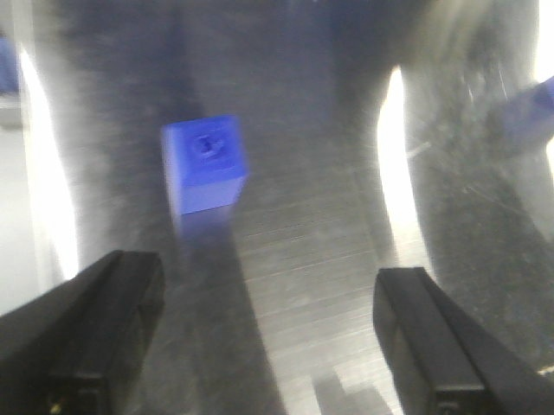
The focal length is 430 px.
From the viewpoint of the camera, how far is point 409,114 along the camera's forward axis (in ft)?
1.32

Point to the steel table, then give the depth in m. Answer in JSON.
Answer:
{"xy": [303, 260], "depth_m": 0.333}

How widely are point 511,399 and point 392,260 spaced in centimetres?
29.3

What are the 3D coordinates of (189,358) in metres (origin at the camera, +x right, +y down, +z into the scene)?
(-0.052, 0.115, 0.292)

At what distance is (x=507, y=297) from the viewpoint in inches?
14.24

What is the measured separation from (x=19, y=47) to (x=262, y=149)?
21.0cm

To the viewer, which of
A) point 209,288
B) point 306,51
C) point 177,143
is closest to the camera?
point 177,143

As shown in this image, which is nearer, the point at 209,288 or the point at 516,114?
the point at 209,288

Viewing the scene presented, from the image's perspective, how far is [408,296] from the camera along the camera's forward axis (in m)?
0.10

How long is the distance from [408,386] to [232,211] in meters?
0.25

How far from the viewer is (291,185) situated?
35.2 centimetres

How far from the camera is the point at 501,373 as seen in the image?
7.3 cm

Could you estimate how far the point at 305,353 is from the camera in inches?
12.19

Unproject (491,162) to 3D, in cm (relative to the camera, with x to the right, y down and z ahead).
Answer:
(21.2, -2.5, 40.5)

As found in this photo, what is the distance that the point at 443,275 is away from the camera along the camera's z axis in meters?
0.35

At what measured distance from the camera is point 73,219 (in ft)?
1.00

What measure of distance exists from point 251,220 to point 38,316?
0.26 m

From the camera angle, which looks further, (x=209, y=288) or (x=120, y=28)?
(x=120, y=28)
